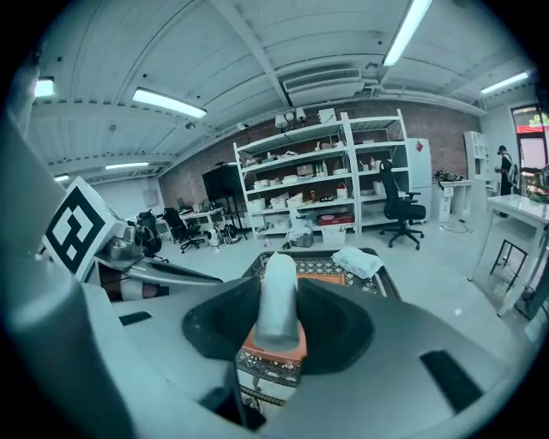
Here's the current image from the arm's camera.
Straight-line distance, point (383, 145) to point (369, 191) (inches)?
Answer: Around 31.6 inches
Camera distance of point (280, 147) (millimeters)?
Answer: Around 2569 millimeters
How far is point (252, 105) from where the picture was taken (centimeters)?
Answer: Around 223.5 centimeters
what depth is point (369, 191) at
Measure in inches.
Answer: Around 77.4 inches
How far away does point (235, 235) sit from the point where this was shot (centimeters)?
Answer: Around 276.9 centimeters
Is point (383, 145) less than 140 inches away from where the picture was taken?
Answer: Yes
